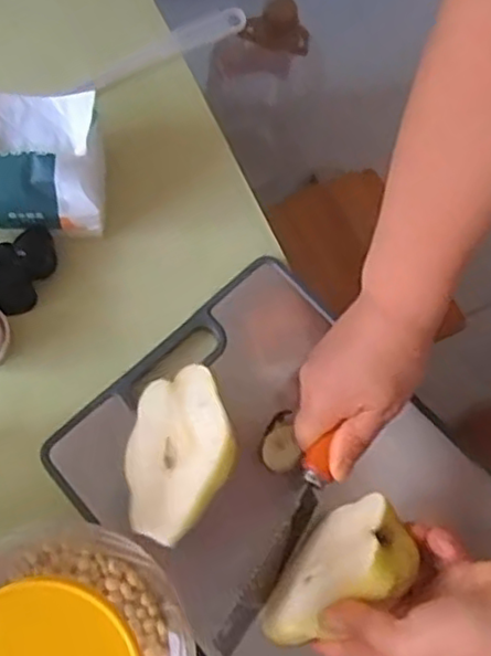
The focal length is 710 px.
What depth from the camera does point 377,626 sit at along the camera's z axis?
41.3cm

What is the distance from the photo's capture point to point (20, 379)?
549mm

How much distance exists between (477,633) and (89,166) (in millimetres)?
386

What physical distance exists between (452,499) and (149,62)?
0.593 m

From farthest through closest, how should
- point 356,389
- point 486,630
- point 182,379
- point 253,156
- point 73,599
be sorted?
point 253,156 → point 182,379 → point 356,389 → point 486,630 → point 73,599

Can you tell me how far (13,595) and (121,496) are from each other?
190 millimetres

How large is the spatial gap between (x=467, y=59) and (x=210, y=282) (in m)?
0.294

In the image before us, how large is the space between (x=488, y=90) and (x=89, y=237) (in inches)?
13.09

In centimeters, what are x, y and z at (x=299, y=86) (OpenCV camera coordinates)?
(8.8, -39.6, 115.2)

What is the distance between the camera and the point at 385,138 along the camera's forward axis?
1.168 m

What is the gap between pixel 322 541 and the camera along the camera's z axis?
49.0 cm

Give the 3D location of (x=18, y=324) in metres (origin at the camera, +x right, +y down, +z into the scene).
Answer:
(-0.182, -0.003, 0.555)

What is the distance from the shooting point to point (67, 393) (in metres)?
0.557

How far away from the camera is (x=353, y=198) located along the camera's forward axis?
2.728 ft

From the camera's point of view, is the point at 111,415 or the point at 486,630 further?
the point at 111,415

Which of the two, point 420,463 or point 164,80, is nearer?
point 164,80

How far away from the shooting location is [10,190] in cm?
51.9

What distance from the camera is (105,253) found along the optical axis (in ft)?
1.903

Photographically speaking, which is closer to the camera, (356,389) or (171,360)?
(356,389)

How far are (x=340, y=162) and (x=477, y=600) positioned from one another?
2.895 feet

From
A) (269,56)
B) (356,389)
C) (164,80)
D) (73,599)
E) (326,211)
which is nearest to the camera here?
(73,599)

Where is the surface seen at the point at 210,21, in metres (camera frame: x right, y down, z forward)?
(-0.033, -0.291, 0.651)

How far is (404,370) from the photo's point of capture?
0.465 meters
